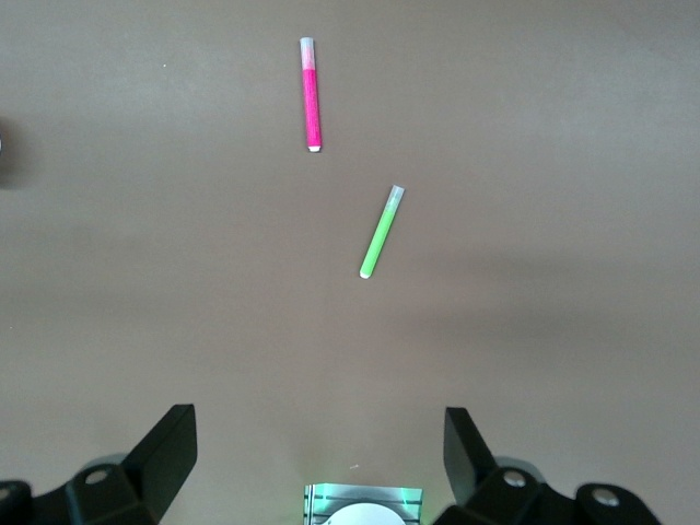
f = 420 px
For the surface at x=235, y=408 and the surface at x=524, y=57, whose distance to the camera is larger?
surface at x=235, y=408
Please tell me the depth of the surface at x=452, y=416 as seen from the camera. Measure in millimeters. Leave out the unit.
140
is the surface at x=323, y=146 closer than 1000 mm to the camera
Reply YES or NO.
YES
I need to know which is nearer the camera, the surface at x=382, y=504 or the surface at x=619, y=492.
surface at x=619, y=492
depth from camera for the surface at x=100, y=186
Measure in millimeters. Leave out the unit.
559
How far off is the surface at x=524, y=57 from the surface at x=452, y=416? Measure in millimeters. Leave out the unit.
519
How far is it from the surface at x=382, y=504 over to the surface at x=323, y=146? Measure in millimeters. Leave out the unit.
573
